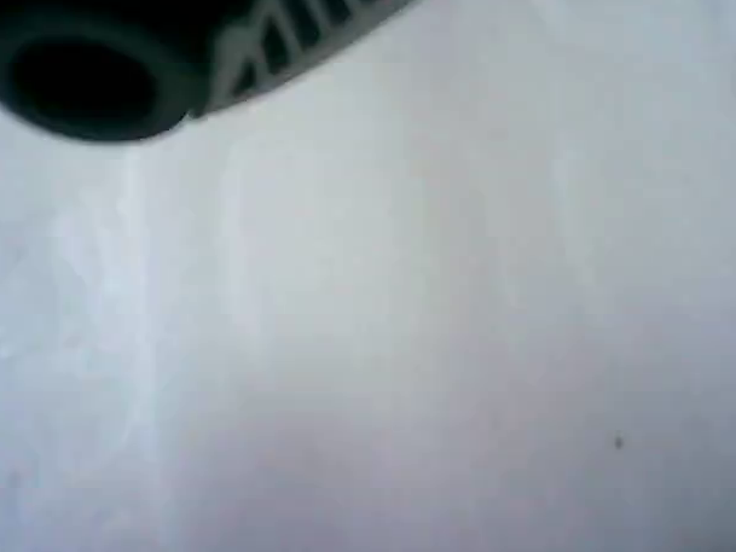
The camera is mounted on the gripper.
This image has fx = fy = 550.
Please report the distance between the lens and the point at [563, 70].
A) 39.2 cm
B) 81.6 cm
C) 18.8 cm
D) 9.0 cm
C
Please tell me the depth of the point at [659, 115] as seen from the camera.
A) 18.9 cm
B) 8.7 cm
A
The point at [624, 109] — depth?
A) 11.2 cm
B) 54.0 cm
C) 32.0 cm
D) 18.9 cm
D
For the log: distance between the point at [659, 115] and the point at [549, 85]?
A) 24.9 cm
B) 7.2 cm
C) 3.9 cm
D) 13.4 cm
C
